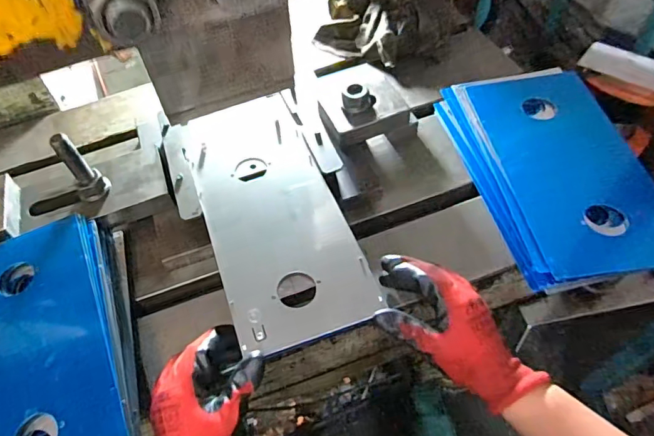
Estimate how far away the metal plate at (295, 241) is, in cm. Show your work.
Endpoints: (233, 107), (316, 340)
Physical size: about 28.6 cm
Size in the image = sqrt((316 - 233)^2 + (340 - 107)^2) = 247 px
Focal length: about 470 px
Distance from the camera = focal length * physical size / size in the image = 470 * 28.6 / 247 = 54.4 cm
